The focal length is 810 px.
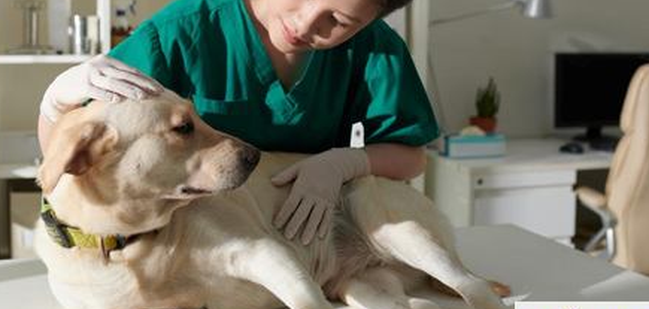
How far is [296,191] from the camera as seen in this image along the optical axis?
1.16 metres

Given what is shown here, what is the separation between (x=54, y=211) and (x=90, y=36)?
76.1 inches

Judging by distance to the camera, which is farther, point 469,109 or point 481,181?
point 469,109

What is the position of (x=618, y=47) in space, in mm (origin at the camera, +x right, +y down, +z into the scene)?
(1371, -502, 3817)

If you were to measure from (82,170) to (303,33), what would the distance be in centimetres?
38

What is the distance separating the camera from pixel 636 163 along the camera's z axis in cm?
227

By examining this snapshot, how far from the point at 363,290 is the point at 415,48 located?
1993 millimetres

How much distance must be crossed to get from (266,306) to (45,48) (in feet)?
6.58

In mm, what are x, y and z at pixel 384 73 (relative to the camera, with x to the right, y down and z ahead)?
(96, -130, 1298)

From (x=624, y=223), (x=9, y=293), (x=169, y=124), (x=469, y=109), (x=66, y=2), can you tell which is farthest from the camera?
(x=469, y=109)

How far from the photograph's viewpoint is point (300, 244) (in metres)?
1.15

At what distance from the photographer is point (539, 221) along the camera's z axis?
301cm

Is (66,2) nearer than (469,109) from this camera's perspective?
Yes

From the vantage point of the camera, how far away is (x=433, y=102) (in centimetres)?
343

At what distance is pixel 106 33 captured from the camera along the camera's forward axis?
2685mm

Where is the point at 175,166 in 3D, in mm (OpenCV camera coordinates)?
(-172, 14, 921)

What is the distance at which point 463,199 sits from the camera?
2.93m

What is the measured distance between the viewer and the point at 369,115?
1.32 m

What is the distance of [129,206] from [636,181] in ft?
5.76

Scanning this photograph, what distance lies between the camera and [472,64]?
3571 millimetres

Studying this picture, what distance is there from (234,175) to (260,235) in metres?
0.12

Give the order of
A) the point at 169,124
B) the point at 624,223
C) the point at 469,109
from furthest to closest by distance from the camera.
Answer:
the point at 469,109
the point at 624,223
the point at 169,124

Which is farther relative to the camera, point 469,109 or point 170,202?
point 469,109
